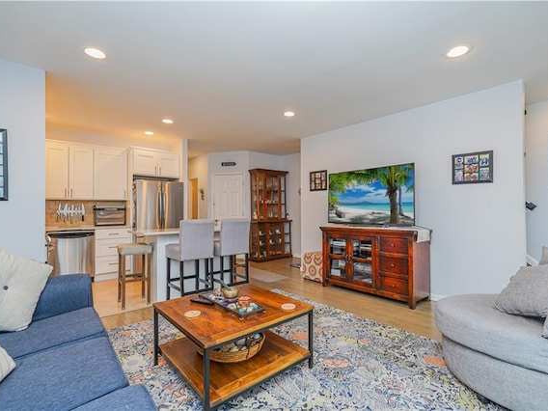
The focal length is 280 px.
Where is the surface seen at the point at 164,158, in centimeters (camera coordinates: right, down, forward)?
(-210, -90, 550)

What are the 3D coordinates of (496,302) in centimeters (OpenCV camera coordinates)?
(152, 66, 187)

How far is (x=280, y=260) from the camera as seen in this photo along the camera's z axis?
645 centimetres

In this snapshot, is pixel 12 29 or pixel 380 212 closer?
pixel 12 29

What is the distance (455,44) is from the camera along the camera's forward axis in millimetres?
2218

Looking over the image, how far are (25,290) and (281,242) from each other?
5.29 metres

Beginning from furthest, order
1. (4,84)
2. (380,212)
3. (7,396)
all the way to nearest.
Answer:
(380,212), (4,84), (7,396)

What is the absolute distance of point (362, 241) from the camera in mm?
3790

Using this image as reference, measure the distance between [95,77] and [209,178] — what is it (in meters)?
4.16

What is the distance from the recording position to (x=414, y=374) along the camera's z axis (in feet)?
6.35

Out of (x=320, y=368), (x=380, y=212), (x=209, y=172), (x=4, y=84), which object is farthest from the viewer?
(x=209, y=172)

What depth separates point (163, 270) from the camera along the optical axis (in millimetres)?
3683

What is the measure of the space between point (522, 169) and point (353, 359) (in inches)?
103

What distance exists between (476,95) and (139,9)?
3462 millimetres

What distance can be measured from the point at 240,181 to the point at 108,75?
13.0 feet

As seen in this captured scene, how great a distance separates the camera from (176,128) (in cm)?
475

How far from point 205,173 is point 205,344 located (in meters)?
5.98

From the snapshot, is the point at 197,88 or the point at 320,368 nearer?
the point at 320,368

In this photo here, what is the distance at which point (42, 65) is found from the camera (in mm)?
2661

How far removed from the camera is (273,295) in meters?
2.29

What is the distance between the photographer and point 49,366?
1340 mm

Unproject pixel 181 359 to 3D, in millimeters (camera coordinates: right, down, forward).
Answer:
(-627, 1054, 1953)

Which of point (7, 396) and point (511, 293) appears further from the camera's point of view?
point (511, 293)
